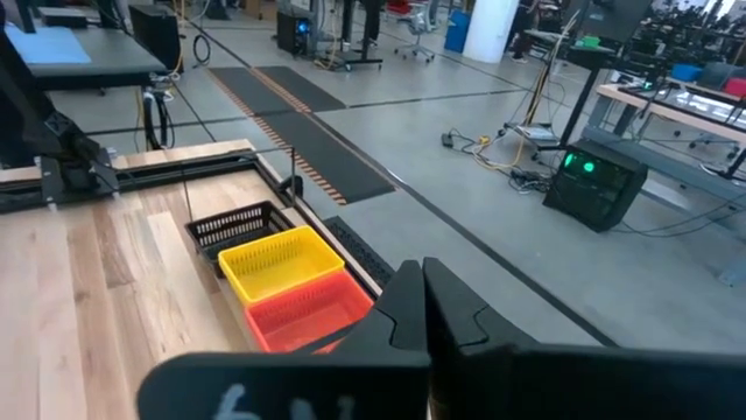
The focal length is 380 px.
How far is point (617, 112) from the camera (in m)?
3.152
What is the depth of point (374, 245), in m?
2.213
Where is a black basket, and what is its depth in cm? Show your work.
Position in the image: (241, 225)
Edges: (201, 253), (271, 202)
Size in pixels = sqrt((271 - 201)^2 + (253 - 202)^2) = 87 px
Actual size ≈ 15.8 cm
Distance = focal length * actual size / size in pixels = 380 * 15.8 / 87 = 69.0 cm
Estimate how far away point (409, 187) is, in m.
2.843
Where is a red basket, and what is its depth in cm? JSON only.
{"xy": [291, 320], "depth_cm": 55.8}
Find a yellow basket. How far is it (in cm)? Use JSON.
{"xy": [268, 266], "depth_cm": 62.2}
